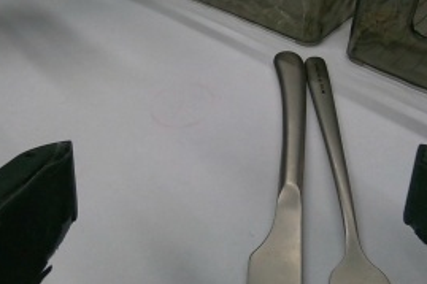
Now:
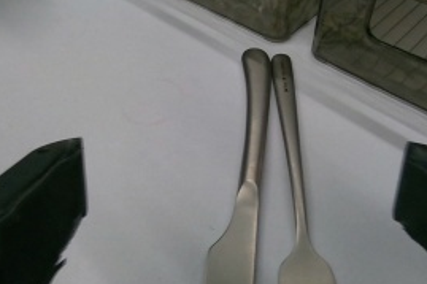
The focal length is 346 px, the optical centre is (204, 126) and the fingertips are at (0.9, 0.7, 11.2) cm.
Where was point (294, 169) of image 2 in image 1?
[339, 171]
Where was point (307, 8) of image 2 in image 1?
[340, 11]
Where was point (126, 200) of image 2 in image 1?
[155, 205]
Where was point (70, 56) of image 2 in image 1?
[96, 62]
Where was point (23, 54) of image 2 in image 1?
[48, 61]
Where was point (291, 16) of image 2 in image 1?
[323, 20]
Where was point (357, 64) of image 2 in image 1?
[398, 64]
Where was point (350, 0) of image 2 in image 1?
out of view
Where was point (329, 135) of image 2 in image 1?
[373, 137]
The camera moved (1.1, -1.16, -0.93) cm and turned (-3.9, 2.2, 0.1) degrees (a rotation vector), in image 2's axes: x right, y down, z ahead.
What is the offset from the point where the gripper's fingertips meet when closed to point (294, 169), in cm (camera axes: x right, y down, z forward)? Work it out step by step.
Same point in image 1: (339, 171)
Lens distortion: small
With the camera's turn undone = (339, 171) rotated by (3.9, -2.2, -0.1) degrees = (323, 147)
Disparity in x = 323 - 294 = 29 px
Pixels from centre = 323 - 204 = 119 px
Depth = (focal length · move right - pixels from centre · move ahead) / disparity = (346 · 1.1 - 119 · (-0.93)) / 29 = (380.6 - (-110.67)) / 29 = 491.27 / 29 = 16.9 cm
Right of the camera = (x - centre x) · depth / focal length = (294 - 204) · 16.9 / 346 = 4.4 cm
Down from the camera = (y - centre y) · depth / focal length = (169 - 126) · 16.9 / 346 = 2.1 cm
From the fingertips = (right, down, depth) - fingertips = (4.4, 2.1, 16.9) - (0.9, 0.7, 11.2) = (3.5, 1.4, 5.7) cm
Between the fingers? no
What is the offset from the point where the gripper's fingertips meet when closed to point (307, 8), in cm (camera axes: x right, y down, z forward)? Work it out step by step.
Same point in image 1: (340, 11)
Lens distortion: small
With the camera's turn undone = (340, 11) rotated by (3.9, -2.2, -0.1) degrees = (328, -14)
Disparity in y = -14 - 8 = -22 px
Pixels from centre = -14 - 126 = -140 px
Depth = (focal length · move down - pixels from centre · move ahead) / disparity = (346 · (-1.16) - (-140) · (-0.93)) / (-22) = (-401.36 - 130.2) / (-22) = -531.56 / (-22) = 24.2 cm
Right of the camera = (x - centre x) · depth / focal length = (307 - 204) · 24.2 / 346 = 7.2 cm
Down from the camera = (y - centre y) · depth / focal length = (8 - 126) · 24.2 / 346 = -8.3 cm
From the fingertips = (right, down, depth) - fingertips = (7.2, -8.3, 24.2) - (0.9, 0.7, 11.2) = (6.3, -9.0, 13.0) cm
Between the fingers? no
